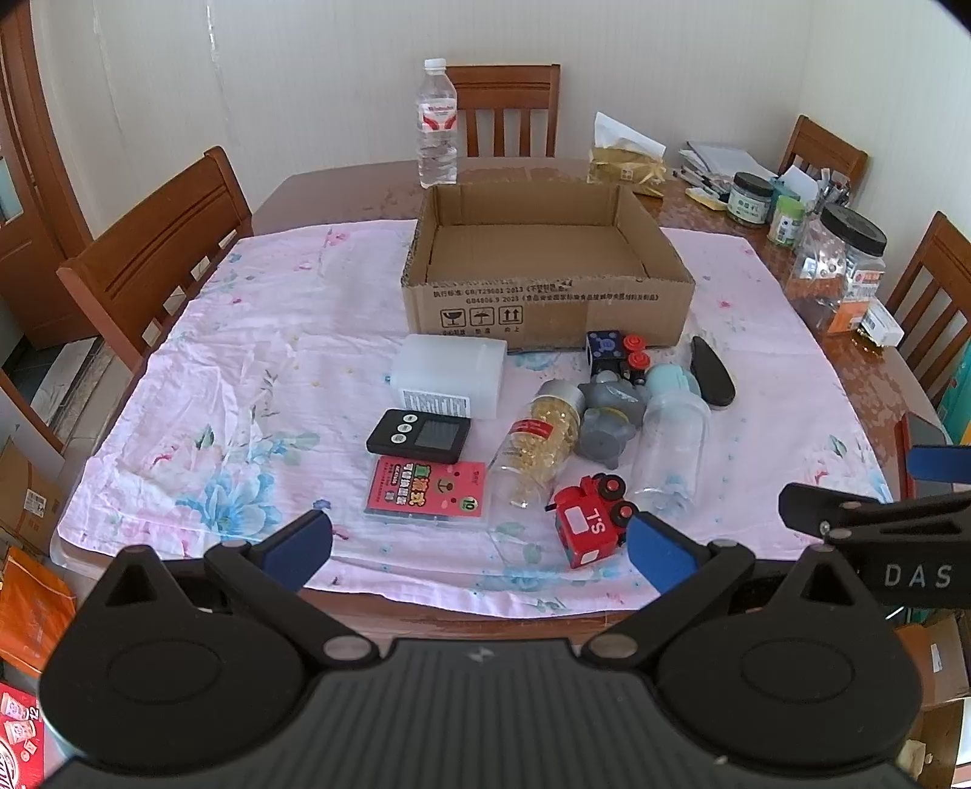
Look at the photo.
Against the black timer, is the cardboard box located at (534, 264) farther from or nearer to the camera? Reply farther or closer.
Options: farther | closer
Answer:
farther
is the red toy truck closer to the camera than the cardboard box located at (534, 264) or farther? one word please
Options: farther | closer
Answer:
closer
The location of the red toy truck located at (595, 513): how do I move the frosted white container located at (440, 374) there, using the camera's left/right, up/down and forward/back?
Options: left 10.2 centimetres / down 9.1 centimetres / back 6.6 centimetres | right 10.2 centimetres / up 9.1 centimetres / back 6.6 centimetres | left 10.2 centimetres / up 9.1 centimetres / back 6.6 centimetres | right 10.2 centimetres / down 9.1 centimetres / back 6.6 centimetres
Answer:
right 10.2 centimetres / down 9.1 centimetres / back 6.6 centimetres
